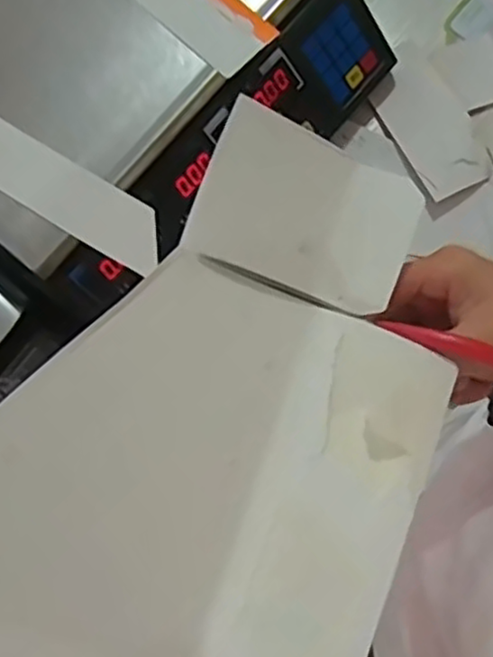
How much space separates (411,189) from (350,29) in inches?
12.84

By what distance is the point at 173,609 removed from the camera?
286 mm

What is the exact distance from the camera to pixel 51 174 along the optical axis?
0.516 metres

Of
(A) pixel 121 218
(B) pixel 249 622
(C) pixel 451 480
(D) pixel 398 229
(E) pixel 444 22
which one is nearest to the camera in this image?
(B) pixel 249 622

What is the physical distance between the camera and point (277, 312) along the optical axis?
0.966 ft

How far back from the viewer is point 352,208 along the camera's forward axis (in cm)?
31.1

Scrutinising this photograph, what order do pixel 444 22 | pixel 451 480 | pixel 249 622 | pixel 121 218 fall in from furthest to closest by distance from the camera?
pixel 444 22 > pixel 121 218 > pixel 451 480 > pixel 249 622

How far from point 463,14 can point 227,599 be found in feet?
1.884

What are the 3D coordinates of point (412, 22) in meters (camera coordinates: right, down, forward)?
(0.156, -0.285, 0.633)

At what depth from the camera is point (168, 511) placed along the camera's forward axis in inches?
11.42

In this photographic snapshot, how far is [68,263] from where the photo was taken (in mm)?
524

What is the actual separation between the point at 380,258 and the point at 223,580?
152mm

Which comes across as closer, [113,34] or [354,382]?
[354,382]

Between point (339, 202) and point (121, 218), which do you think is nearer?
point (339, 202)

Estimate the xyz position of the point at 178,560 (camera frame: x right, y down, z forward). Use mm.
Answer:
(-27, 95, 290)

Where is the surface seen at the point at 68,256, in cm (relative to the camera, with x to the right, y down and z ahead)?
(-12.8, -5.3, 51.7)

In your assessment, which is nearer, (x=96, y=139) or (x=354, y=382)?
(x=354, y=382)

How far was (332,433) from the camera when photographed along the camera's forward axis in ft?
0.915

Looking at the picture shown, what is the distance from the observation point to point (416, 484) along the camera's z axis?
0.847ft

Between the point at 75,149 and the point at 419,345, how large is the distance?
334mm

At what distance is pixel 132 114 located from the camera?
0.516 meters

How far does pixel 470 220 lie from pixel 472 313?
0.325 metres

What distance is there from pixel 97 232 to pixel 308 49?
0.231 m
